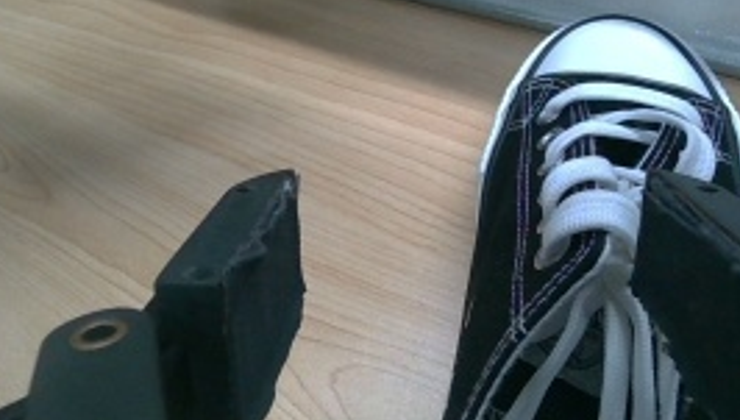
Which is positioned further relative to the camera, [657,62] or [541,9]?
[541,9]

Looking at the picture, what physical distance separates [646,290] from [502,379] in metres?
0.039

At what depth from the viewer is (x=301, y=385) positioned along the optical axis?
0.205 metres

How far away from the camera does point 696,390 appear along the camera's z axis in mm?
79

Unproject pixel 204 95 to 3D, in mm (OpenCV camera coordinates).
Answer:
(-85, -60, 319)

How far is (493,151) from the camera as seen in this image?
0.686 feet

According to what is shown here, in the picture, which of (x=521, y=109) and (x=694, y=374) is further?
(x=521, y=109)

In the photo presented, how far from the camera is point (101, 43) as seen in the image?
374 millimetres

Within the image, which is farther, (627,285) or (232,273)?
(627,285)

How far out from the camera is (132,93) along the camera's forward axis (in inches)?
13.10

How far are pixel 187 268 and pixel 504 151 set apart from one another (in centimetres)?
14.9

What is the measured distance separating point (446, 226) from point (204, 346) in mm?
169

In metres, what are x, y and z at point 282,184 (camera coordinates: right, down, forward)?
(-0.013, -0.004, 0.096)

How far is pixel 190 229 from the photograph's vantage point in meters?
0.260

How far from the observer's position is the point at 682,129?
15.9 cm

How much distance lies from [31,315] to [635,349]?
0.224 meters

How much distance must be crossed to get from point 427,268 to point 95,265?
13.7 centimetres

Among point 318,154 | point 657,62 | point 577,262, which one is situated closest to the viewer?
point 577,262

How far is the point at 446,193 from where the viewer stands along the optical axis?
9.63 inches

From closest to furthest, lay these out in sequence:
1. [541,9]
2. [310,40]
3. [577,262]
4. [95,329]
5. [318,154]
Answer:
[95,329]
[577,262]
[318,154]
[541,9]
[310,40]

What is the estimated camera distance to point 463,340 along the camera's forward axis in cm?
14.6

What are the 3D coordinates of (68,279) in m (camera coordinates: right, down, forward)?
(-0.122, 0.028, 0.256)

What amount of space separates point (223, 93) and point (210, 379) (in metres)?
0.263
